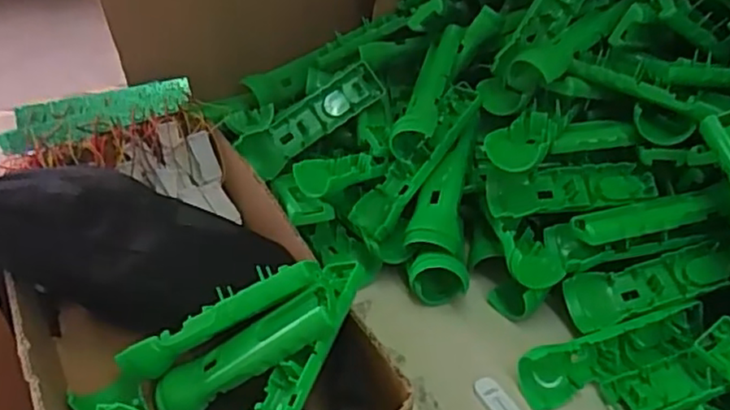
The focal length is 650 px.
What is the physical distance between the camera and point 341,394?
442 millimetres

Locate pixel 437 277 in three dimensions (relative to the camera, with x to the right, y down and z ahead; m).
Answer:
(0.064, 0.064, 0.570)

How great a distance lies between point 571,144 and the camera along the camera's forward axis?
564mm

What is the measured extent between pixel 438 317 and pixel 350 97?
0.238 m

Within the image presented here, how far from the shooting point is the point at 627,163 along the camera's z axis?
0.563 m

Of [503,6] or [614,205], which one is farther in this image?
[503,6]

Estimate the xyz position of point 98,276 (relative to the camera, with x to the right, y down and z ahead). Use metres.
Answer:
(-0.200, 0.054, 0.487)

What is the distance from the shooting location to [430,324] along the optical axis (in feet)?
1.836

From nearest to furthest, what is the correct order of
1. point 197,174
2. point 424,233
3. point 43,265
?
point 43,265 → point 424,233 → point 197,174

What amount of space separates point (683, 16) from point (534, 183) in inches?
6.85

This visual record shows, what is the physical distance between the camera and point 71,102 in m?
0.610

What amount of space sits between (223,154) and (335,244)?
14.0 cm

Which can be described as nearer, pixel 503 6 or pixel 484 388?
pixel 484 388

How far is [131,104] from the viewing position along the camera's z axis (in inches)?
24.74

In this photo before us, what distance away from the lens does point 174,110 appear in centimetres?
64.1

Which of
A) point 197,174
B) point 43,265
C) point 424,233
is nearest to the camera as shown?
point 43,265

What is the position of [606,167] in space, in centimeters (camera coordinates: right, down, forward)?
(20.9, -3.2, 56.2)

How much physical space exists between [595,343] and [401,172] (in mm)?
221

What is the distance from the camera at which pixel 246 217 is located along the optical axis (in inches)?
23.35

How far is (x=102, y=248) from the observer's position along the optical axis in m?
0.489

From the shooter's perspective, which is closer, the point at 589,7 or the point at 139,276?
the point at 139,276

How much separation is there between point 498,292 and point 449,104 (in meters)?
0.175

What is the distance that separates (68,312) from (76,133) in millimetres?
165
